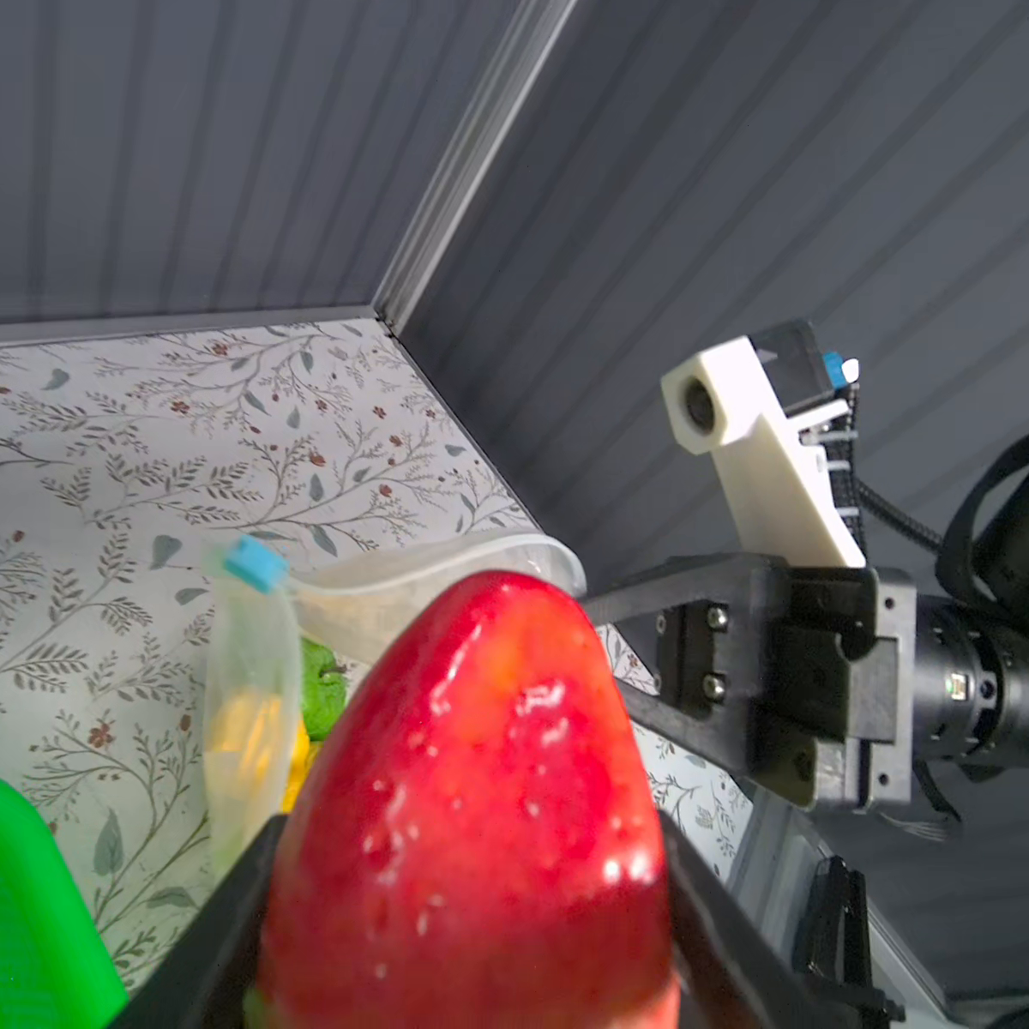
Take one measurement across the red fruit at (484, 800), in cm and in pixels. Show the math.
True size ≈ 4.9 cm
Edges: (298, 800), (651, 800)
Apparent size = 651 − 298 = 353 px
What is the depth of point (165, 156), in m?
0.475
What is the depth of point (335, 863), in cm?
7.0
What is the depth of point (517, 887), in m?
0.073
